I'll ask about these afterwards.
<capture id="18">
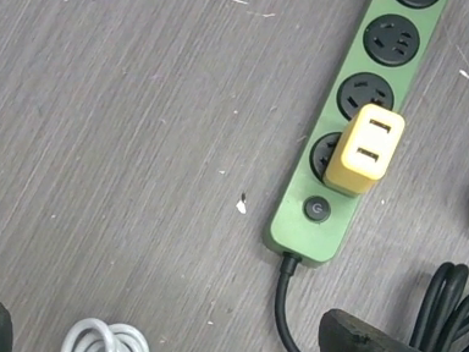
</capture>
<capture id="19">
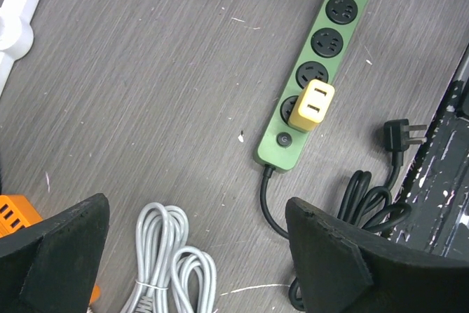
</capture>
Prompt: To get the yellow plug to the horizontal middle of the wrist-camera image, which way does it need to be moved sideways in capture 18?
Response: Left

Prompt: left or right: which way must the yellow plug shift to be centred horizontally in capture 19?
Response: Left

